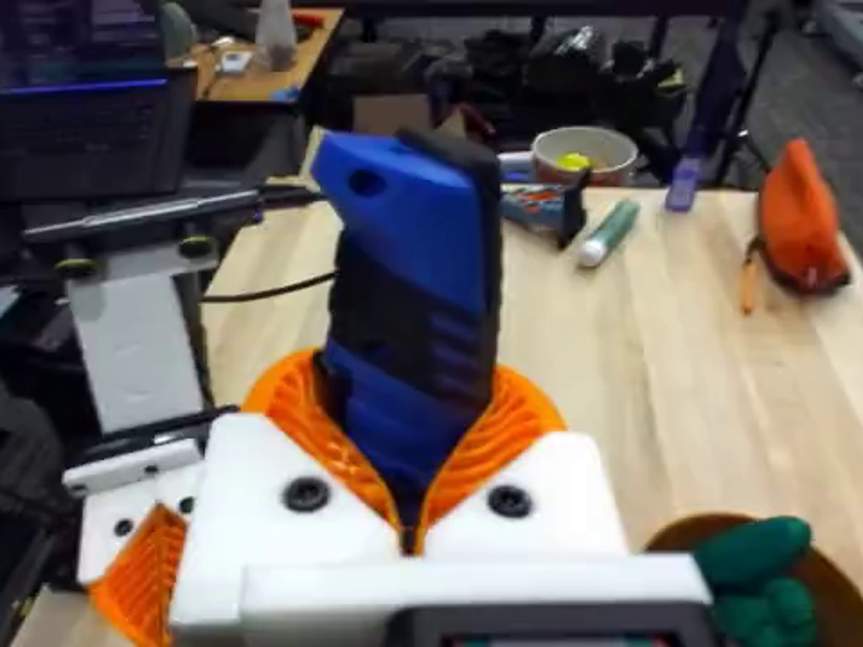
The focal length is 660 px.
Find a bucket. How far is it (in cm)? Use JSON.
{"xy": [594, 142], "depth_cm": 102.7}
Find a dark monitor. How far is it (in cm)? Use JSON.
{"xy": [58, 44], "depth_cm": 109.0}
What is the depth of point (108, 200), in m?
0.998
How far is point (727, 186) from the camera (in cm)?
243.6
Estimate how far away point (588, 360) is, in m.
0.679
